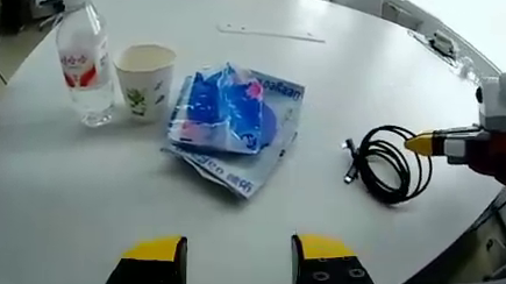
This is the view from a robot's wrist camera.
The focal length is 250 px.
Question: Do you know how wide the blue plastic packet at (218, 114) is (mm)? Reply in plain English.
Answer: For the blue plastic packet at (218, 114), the width is 108 millimetres.

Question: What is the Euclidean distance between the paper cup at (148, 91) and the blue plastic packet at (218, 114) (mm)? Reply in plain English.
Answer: Between the paper cup at (148, 91) and the blue plastic packet at (218, 114), the distance is 83 millimetres.

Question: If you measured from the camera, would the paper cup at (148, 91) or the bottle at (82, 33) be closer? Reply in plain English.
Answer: Of the paper cup at (148, 91) and the bottle at (82, 33), the one in front from the camera's view is the bottle.

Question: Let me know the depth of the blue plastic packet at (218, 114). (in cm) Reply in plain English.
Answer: The camera is separated from the blue plastic packet at (218, 114) by 26.7 centimetres.

